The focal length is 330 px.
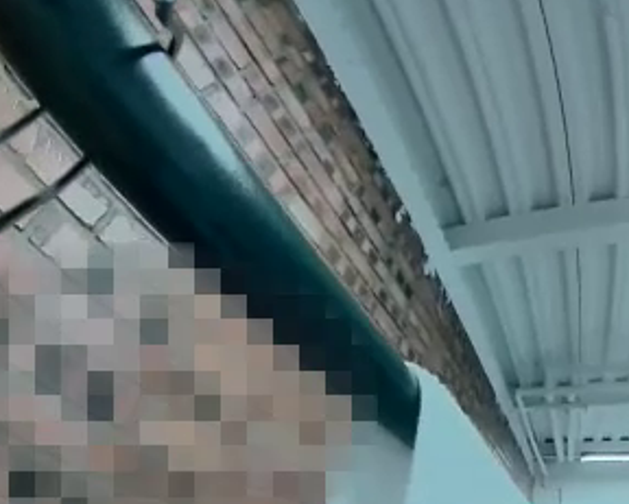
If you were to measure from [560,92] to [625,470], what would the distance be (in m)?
4.047

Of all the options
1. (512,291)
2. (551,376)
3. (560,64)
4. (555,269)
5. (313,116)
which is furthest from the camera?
(551,376)

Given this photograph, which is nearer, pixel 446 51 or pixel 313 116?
pixel 313 116

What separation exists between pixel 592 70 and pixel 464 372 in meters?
1.366

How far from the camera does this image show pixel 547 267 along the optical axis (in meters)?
1.527

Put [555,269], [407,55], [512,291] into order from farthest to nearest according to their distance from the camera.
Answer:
[512,291], [555,269], [407,55]

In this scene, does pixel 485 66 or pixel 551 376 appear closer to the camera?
pixel 485 66

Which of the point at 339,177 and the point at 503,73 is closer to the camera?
the point at 339,177

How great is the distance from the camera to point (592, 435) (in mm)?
2245

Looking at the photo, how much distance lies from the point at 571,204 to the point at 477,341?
857 millimetres

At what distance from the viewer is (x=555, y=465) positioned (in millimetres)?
2615

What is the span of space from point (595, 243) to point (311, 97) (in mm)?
1265

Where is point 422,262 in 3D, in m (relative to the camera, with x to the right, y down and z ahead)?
(0.382, 0.028, 1.173)

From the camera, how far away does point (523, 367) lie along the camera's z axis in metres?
2.128

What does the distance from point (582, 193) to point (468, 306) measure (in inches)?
30.86

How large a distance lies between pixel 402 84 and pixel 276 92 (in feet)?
2.540

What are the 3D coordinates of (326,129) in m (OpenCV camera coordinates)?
(0.020, -0.305, 0.872)

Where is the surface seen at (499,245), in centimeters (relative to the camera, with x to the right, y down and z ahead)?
(81.9, -6.9, 137.8)

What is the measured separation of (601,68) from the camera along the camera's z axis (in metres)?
0.908

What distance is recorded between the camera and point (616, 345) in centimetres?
158.3

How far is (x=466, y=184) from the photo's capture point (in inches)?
58.08

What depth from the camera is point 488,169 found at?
1.382m

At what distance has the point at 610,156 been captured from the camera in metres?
1.058
